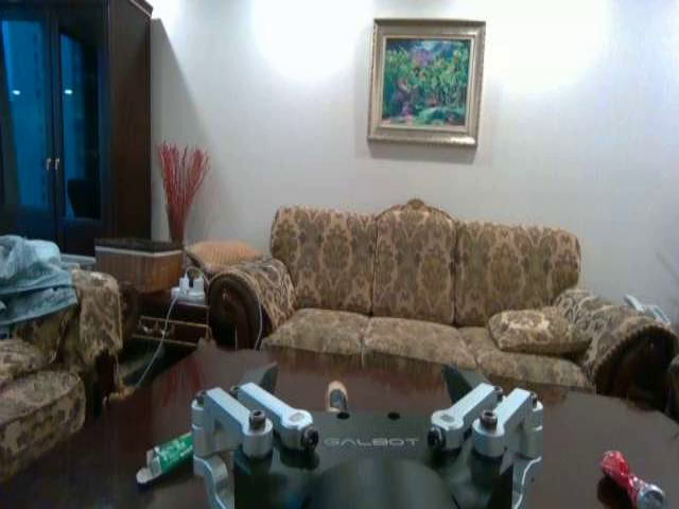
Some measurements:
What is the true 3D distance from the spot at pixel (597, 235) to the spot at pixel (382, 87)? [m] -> 1.711 m
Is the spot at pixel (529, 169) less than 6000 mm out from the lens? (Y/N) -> Y
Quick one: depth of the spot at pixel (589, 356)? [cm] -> 160.9 cm
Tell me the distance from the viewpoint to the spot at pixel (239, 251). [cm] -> 236.8 cm
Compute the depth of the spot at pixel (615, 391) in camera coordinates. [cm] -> 154.7 cm
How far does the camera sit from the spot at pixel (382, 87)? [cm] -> 252.8 cm
